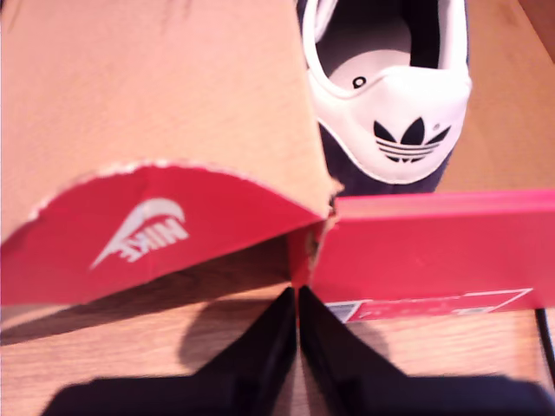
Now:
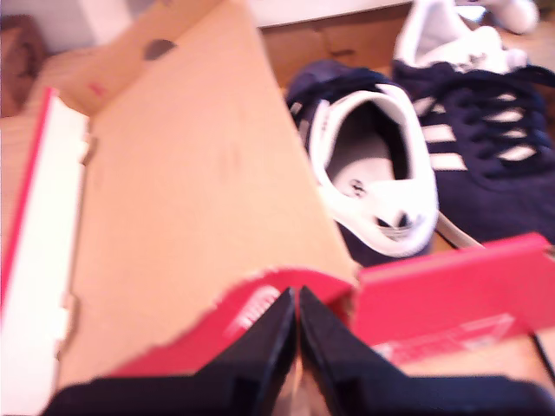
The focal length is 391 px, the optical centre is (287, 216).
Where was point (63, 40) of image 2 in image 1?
out of view
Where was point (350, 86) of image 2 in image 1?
out of view
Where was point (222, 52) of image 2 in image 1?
out of view
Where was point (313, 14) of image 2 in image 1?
out of view
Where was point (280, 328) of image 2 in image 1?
on the gripper
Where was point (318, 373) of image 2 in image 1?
on the gripper
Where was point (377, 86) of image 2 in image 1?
out of view
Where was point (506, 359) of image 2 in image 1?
[501, 332]
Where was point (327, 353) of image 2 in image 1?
on the gripper
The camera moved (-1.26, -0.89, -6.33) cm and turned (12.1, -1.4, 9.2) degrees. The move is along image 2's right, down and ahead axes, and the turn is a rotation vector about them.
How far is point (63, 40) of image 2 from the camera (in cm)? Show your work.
Same point in image 1: out of view, so can't triangulate
Depth ≈ 55.2 cm
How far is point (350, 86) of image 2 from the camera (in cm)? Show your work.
Same point in image 1: out of view, so can't triangulate
Depth ≈ 29.4 cm
